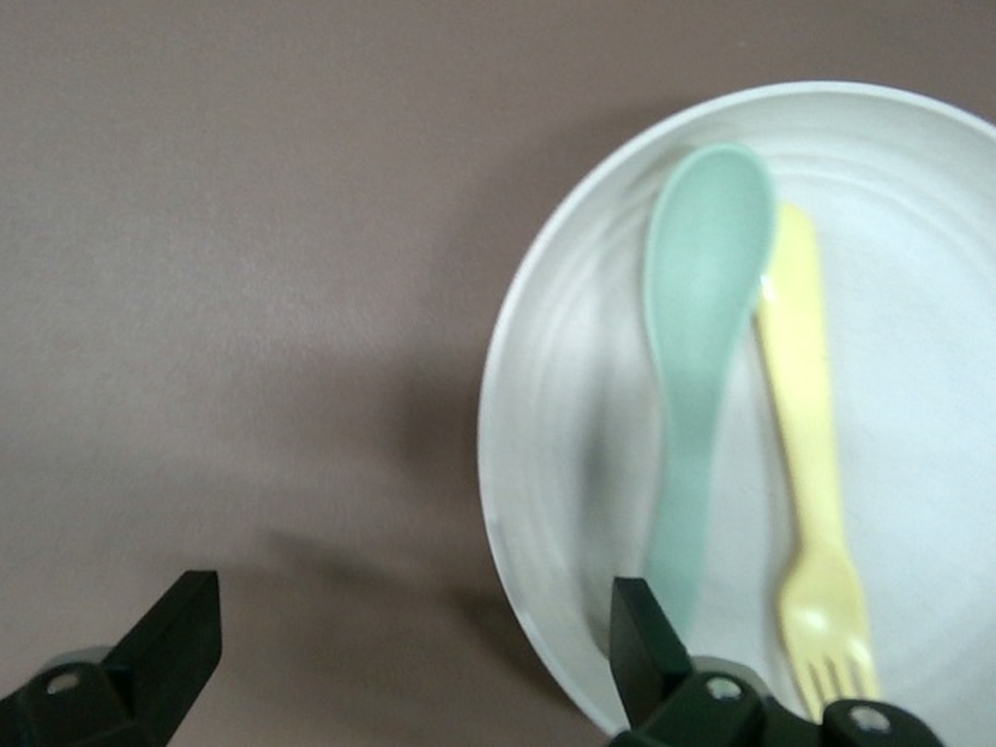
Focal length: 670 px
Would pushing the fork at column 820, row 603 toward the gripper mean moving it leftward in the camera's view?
Yes.
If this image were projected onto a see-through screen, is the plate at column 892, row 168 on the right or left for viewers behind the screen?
Left.
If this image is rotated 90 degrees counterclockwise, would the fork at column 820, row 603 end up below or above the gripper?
Above.
